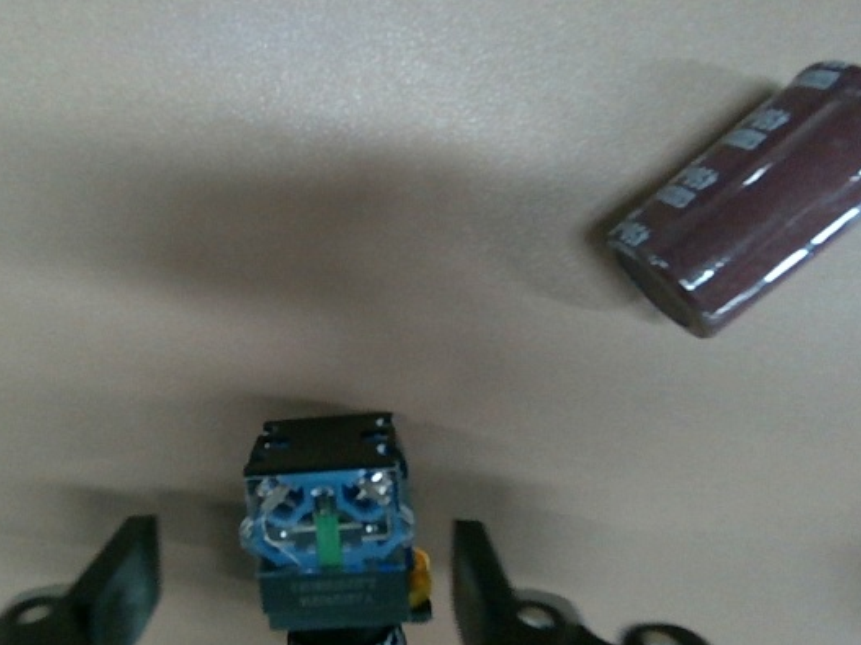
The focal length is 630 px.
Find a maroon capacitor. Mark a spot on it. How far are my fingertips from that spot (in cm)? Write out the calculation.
Where the fingertips would meet: at (310, 544), depth ≈ 16.4 cm
Maroon capacitor: at (781, 185), depth ≈ 11.8 cm
Ahead = object depth − fingertip depth = 11.8 − 16.4 = -4.6 cm
Right of the fingertips ≈ 9.2 cm
Down from the fingertips ≈ -8.4 cm
Total distance = √(ahead² + right² + down²) = √((-4.6)² + 9.2² + (-8.4)²) = 13.3 cm
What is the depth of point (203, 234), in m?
0.144
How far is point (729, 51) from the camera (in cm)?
13.3
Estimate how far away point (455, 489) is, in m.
0.161
